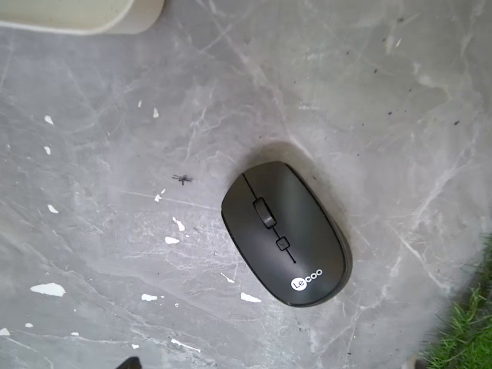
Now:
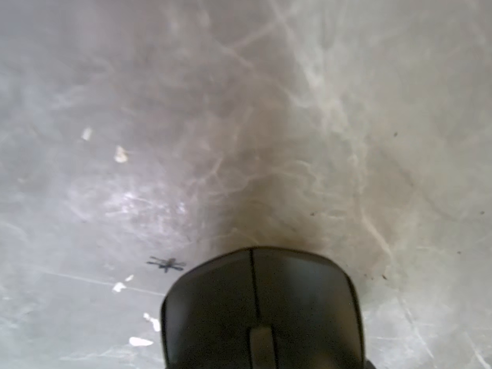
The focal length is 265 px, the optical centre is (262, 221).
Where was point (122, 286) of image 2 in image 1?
[159, 197]
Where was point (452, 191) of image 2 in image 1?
[338, 112]
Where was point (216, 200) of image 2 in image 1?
[206, 134]
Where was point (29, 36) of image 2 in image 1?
[115, 60]
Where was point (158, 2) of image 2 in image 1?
[168, 35]
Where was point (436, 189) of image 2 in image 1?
[328, 112]
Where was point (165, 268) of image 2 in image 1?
[182, 181]
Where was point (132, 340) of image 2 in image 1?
[167, 239]
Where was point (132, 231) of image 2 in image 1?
[163, 159]
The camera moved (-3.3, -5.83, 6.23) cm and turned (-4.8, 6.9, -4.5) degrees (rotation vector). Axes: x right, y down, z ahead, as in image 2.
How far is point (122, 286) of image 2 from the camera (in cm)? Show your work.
Same point in image 1: (159, 197)
Lens distortion: small
Without the rotation = (159, 197) rotated by (4.8, -6.9, 4.5) degrees = (122, 162)
Shift in y = 162 - 286 = -124 px
Pixels from centre = 162 - 221 = -59 px
Depth = (focal length * move down - pixels from centre * move ahead) / shift = (265 * (-5.83) - (-59) * 6.23) / (-124) = (-1544.95 - (-367.57)) / (-124) = -1177.38 / (-124) = 9.5 cm
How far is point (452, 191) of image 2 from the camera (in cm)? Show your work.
Same point in image 1: (338, 112)
Lens distortion: small, but non-square pixels can throw off triangulation
Depth by eye ≈ 8.8 cm
